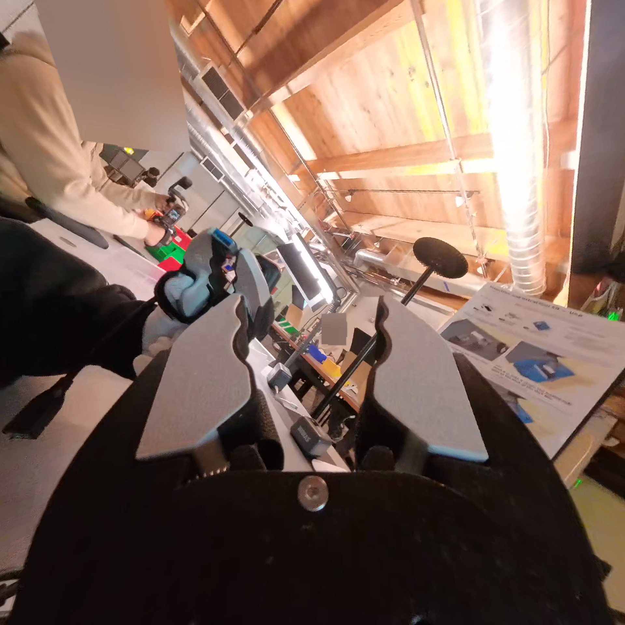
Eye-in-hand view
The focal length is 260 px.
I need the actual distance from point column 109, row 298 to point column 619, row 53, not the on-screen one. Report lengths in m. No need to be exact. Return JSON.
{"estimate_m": 1.97}
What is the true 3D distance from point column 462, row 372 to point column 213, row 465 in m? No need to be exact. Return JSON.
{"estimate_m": 0.08}
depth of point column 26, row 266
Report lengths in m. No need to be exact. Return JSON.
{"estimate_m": 0.21}
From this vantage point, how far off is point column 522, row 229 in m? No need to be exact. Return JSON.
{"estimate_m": 2.11}
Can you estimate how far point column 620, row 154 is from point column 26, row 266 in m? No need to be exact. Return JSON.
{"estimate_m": 2.48}
